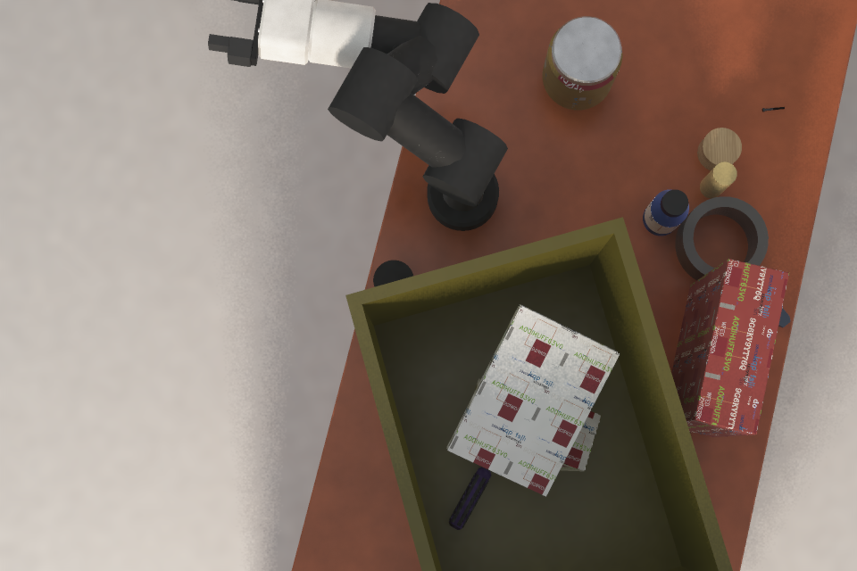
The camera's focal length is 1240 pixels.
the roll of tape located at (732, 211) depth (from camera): 4.9 feet
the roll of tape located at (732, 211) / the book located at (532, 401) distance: 1.2 feet
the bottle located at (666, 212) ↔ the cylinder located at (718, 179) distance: 0.3 feet
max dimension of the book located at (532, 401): 0.6 feet
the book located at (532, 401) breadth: 0.4 feet
